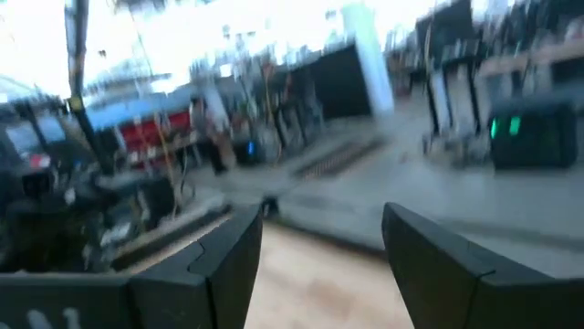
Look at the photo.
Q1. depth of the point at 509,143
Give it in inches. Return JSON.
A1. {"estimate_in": 87.4}

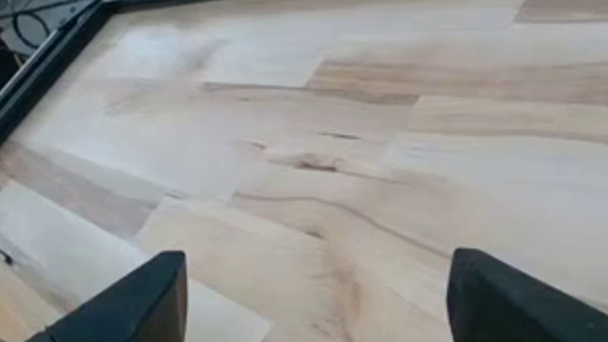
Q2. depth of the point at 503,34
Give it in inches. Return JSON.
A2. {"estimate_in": 12.2}

